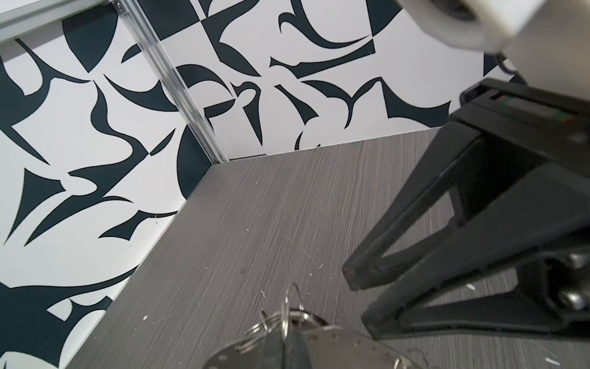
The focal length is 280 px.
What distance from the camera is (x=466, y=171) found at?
121mm

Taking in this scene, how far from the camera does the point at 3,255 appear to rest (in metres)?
0.392

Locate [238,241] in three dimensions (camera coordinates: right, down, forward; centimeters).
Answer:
(-10.2, 9.6, 49.5)

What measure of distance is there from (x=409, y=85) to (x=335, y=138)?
0.193 metres

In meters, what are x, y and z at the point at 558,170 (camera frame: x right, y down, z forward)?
(0.078, -0.004, 0.088)

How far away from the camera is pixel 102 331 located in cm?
44.6

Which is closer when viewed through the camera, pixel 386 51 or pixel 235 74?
pixel 386 51

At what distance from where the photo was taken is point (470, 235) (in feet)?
0.314

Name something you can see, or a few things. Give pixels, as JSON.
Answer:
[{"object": "ring", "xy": [286, 314]}]

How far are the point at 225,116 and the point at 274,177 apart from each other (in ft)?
0.825

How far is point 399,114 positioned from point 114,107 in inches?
23.92

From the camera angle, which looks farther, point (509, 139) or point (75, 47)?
point (75, 47)

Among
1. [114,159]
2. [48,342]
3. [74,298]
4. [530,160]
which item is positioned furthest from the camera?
[114,159]

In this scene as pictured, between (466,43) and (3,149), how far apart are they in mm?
595

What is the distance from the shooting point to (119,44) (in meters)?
0.599

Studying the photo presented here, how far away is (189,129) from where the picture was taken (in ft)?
2.498

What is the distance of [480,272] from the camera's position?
0.299 ft

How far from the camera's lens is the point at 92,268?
0.500 m
